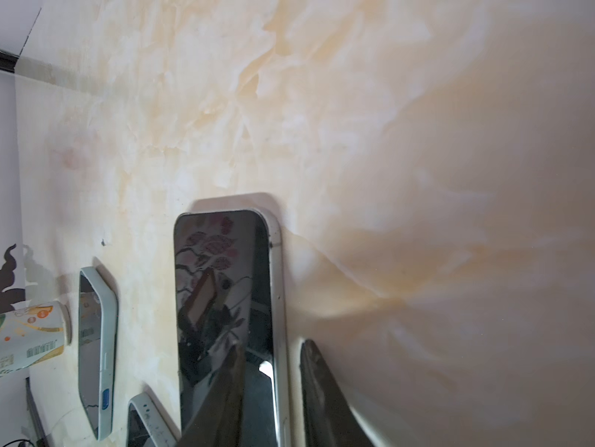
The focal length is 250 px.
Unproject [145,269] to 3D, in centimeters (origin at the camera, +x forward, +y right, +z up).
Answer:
(17.5, -11.3, -3.1)

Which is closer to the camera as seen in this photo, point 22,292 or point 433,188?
point 433,188

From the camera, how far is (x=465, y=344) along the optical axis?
0.07 m

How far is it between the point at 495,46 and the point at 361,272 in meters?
0.07

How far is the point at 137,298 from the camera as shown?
0.605ft

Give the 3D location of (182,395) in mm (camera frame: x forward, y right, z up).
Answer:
(138, -65, -90)

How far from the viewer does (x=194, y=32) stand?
4.97 inches

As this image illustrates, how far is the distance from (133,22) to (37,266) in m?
0.49

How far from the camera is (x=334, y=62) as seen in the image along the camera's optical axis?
3.40 inches

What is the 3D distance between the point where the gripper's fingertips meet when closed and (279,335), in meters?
0.009

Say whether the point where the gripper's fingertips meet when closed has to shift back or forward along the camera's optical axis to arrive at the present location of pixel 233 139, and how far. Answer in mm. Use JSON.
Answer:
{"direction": "forward", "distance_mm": 20}

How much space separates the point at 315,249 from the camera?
96mm

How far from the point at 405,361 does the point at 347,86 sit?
0.08 meters

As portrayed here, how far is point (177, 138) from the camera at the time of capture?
14.1cm

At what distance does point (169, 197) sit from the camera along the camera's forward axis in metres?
0.15

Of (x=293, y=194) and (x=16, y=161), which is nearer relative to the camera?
(x=293, y=194)

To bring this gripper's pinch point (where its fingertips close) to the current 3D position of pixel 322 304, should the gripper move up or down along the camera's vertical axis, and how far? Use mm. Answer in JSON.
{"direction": "up", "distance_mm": 18}

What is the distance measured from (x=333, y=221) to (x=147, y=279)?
15.2 centimetres

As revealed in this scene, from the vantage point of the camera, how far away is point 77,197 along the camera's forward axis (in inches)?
10.15

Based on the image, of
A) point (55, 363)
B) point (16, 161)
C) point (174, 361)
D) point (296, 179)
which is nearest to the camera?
point (296, 179)

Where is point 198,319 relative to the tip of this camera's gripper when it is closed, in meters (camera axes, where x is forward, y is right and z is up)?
(0.030, -0.040, 0.000)

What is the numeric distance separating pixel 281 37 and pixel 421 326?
108 mm

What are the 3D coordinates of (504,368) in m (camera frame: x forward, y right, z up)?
(0.069, 0.051, -0.033)

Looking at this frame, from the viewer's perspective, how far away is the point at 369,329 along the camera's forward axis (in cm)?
8.7

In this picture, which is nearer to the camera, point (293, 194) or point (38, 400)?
point (293, 194)

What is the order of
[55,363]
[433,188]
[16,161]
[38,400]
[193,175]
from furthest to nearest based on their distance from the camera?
[16,161] > [38,400] > [55,363] > [193,175] > [433,188]

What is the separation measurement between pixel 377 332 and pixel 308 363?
0.02 m
